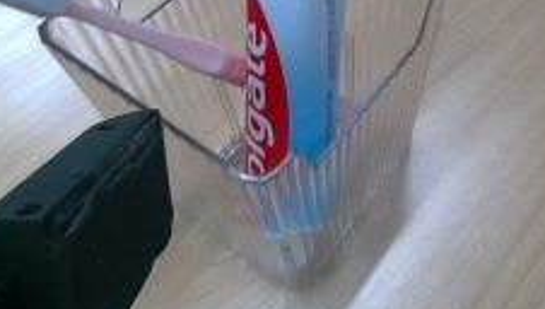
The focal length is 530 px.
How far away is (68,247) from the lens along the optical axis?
0.236 ft

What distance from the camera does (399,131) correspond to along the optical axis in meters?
0.226

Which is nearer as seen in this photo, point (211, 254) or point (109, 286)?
point (109, 286)

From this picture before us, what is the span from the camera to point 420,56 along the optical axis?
19.6cm

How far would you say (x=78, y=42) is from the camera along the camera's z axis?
180mm

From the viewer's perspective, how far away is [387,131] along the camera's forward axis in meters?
0.206

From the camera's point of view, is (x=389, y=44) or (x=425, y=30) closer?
(x=425, y=30)

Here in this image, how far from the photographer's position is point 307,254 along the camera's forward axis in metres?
0.213

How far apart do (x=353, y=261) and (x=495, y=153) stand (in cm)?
9.2

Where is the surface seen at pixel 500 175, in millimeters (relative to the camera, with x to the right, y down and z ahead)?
(112, 10, 245)

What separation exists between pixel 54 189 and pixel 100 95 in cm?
10.4

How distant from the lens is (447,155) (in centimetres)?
25.6

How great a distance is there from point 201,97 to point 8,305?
0.597 ft

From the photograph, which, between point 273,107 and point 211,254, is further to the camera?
point 211,254

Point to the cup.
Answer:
[341,220]

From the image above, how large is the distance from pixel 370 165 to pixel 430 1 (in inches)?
2.79

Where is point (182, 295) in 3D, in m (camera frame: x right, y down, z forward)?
(-0.039, 0.062, 0.239)

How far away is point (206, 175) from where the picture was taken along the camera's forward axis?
161 millimetres
